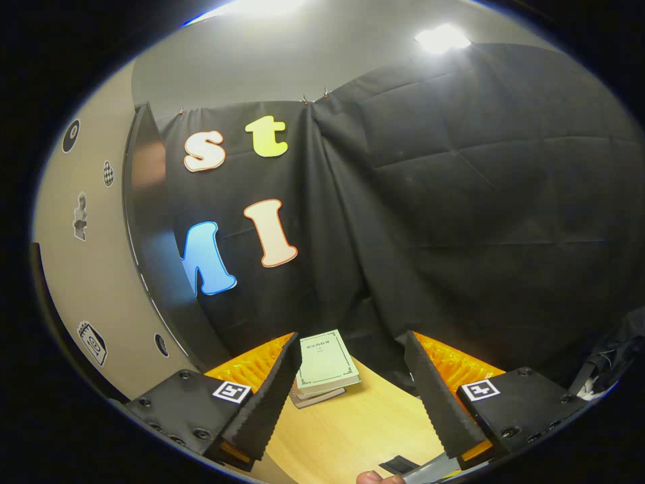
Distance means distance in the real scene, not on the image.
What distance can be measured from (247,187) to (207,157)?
0.27 metres

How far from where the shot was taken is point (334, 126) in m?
0.99

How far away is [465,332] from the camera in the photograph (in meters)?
0.58

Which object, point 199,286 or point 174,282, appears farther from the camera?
point 199,286

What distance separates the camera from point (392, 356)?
2.867 feet

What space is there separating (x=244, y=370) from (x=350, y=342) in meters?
1.01

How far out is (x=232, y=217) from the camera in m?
0.85

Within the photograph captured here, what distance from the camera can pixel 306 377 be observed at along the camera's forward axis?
0.44 m

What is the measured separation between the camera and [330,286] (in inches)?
37.86

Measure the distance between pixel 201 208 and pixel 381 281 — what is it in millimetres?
821

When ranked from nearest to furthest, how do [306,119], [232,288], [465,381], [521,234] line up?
[465,381]
[521,234]
[232,288]
[306,119]

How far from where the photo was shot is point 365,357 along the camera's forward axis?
925 mm

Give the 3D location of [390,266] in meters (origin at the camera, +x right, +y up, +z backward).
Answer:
(0.270, -0.112, -0.826)

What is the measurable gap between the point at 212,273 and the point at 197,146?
26.11 inches

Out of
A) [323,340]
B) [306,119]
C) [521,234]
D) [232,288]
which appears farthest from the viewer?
[306,119]

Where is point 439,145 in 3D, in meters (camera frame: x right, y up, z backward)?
(0.400, 0.397, -0.609)

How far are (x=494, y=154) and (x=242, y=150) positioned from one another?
104.1cm

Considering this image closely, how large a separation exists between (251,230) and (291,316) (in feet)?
1.51

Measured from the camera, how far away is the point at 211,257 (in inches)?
30.61

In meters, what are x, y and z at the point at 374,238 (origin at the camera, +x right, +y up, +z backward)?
(0.214, 0.015, -0.863)

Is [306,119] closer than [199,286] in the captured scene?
No

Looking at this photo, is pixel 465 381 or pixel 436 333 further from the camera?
pixel 436 333

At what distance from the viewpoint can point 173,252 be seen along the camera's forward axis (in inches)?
20.46
